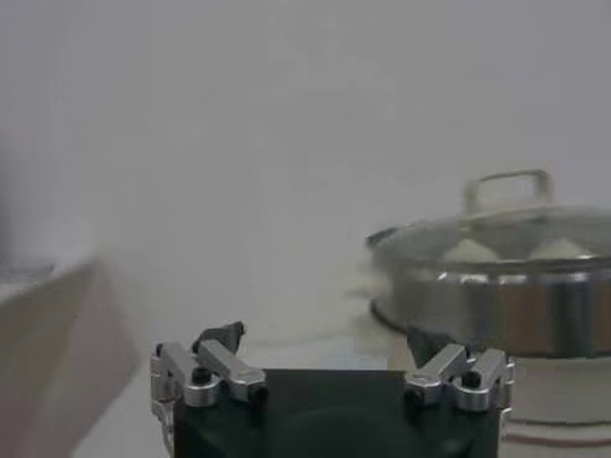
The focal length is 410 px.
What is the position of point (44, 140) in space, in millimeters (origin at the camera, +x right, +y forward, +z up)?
(-457, 715, 155)

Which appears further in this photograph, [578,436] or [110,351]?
[110,351]

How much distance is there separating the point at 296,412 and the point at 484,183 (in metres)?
0.67

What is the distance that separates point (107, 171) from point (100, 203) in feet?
0.19

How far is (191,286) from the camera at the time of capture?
2.407 feet

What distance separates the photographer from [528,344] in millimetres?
304

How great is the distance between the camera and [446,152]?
707mm

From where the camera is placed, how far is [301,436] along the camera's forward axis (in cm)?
12.8

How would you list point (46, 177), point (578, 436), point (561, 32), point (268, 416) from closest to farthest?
point (268, 416) < point (578, 436) < point (561, 32) < point (46, 177)

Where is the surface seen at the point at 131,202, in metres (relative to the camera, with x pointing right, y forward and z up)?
(-0.307, 0.723, 0.047)

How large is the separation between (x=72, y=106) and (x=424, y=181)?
626 millimetres

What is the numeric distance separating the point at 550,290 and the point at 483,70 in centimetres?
51.5

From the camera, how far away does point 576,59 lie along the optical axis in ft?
2.21

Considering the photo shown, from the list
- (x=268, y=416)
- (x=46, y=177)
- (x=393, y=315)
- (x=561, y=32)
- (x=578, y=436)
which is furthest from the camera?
(x=46, y=177)

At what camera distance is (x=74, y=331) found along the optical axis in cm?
74.2

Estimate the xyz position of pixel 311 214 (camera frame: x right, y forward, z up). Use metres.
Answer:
(0.011, 0.721, 0.025)

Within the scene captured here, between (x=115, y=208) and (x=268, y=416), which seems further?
(x=115, y=208)

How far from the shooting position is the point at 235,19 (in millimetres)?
692

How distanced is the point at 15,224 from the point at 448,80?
0.80m

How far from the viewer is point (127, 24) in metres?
0.70

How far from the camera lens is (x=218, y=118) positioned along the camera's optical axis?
0.71m

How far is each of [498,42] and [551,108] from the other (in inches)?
5.67

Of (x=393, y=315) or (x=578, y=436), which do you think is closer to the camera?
(x=578, y=436)
